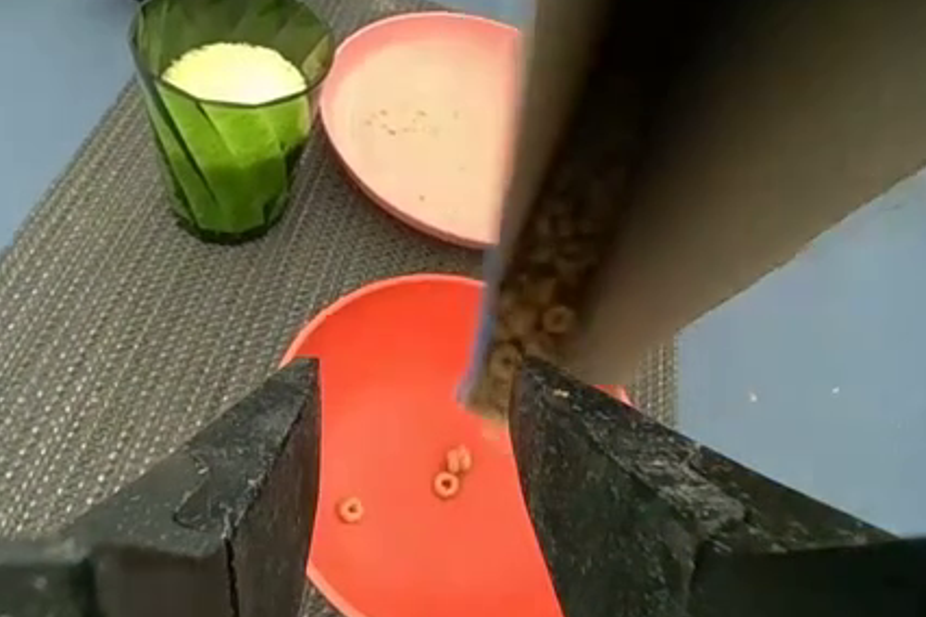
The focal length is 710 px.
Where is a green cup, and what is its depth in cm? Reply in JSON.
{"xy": [227, 142], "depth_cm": 30.6}
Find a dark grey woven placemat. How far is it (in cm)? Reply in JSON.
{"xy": [127, 322], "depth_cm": 34.1}
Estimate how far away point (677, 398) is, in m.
0.373
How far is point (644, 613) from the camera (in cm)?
6.4
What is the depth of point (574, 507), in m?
0.079
